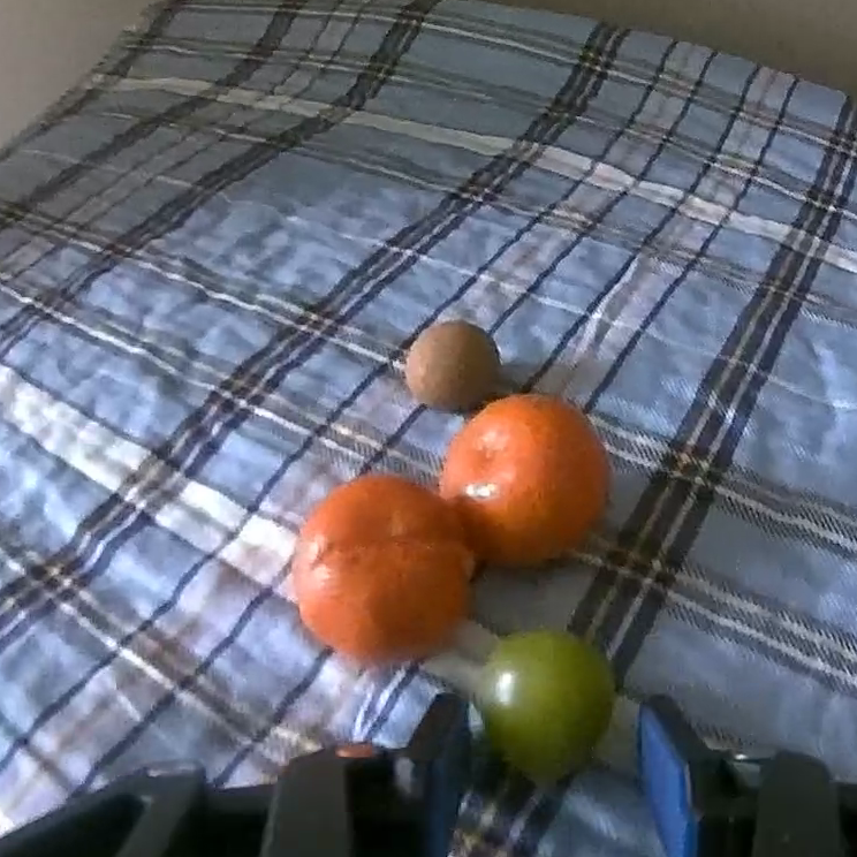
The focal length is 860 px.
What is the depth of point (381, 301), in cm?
27.2
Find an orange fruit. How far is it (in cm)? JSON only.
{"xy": [528, 467], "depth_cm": 18.2}
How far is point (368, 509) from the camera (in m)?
0.171
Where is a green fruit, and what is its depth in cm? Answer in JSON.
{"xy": [547, 684], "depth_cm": 15.8}
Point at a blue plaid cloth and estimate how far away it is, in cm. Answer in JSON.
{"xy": [29, 467], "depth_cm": 21.6}
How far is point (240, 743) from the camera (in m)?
0.164
